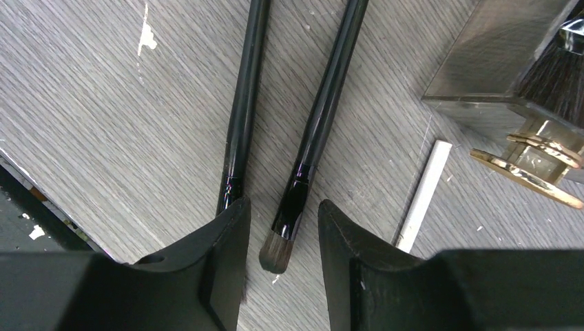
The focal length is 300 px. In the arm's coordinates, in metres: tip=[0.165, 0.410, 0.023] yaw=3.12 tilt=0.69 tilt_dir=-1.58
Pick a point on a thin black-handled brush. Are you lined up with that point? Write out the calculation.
Thin black-handled brush: pixel (237, 144)
Going straight down, the gripper lands at: (282, 203)
Error right in the picture ≈ -0.022 m
Error up in the picture ≈ 0.030 m
Picture right, in the arm's axes = (cos(yaw), sin(yaw)) = (cos(3.12), sin(3.12)) = (-1.000, 0.022)
Picture up, in the arm's axes = (-sin(yaw), cos(yaw)) = (-0.022, -1.000)
Move = error right × picture right + error up × picture up = -0.022 × (-1.000, 0.022) + 0.030 × (-0.022, -1.000) = (0.021, -0.030) m
New position = tip + move = (0.165, 0.410) + (0.021, -0.030) = (0.186, 0.380) m
Length of the move = √(0.021² + (-0.030)²) = 0.037 m
Lined up (within 0.02 m)? 0.037 ≥ 0.02, so no
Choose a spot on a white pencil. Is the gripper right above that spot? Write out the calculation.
White pencil: pixel (441, 151)
Going straight down, the gripper lands at: (282, 203)
Error right in the picture ≈ 0.078 m
Error up in the picture ≈ 0.027 m
Picture right, in the arm's axes = (cos(yaw), sin(yaw)) = (cos(3.12), sin(3.12)) = (-1.000, 0.022)
Picture up, in the arm's axes = (-sin(yaw), cos(yaw)) = (-0.022, -1.000)
Move = error right × picture right + error up × picture up = 0.078 × (-1.000, 0.022) + 0.027 × (-0.022, -1.000) = (-0.079, -0.025) m
New position = tip + move = (0.165, 0.410) + (-0.079, -0.025) = (0.086, 0.385) m
Length of the move = √((-0.079)² + (-0.025)²) = 0.083 m
Lined up (within 0.02 m)? 0.083 ≥ 0.02, so no
